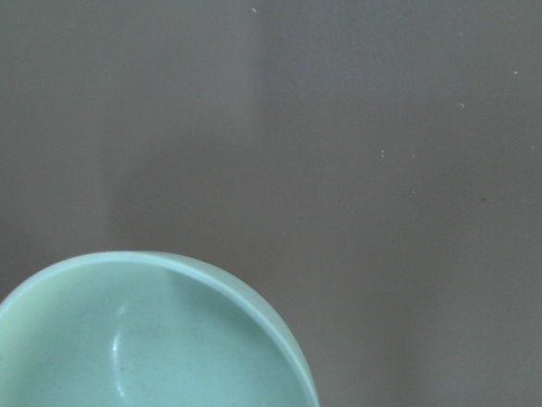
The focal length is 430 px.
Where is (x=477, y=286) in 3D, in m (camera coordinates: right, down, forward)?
(0.121, 0.049, 0.250)

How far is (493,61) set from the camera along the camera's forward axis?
24.3 centimetres

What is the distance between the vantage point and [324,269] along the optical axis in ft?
0.868

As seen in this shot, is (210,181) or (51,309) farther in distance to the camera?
(210,181)

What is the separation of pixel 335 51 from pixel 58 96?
0.184 metres

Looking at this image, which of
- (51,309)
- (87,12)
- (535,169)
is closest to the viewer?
(51,309)

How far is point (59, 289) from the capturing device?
0.640 ft

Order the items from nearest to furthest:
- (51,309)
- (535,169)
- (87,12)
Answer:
1. (51,309)
2. (535,169)
3. (87,12)

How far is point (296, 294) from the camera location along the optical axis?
268 mm

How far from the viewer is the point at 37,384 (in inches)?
7.73

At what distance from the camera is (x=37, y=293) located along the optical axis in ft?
0.627

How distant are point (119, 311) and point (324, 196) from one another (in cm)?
13.1

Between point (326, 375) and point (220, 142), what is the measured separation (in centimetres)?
16.1

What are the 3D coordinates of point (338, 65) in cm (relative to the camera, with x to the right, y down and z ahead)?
(4.1, -8.3, 25.8)

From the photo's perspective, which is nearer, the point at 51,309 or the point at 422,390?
the point at 51,309

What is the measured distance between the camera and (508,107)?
0.243 metres

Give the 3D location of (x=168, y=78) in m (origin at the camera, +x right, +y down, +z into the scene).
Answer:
(-0.065, -0.079, 0.276)

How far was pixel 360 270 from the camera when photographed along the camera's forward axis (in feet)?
0.856

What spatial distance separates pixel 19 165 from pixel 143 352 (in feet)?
0.563

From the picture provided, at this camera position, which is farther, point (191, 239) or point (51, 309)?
point (191, 239)

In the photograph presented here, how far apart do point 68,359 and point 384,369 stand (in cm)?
17.6

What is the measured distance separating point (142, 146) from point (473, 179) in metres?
0.205

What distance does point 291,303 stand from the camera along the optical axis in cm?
26.9
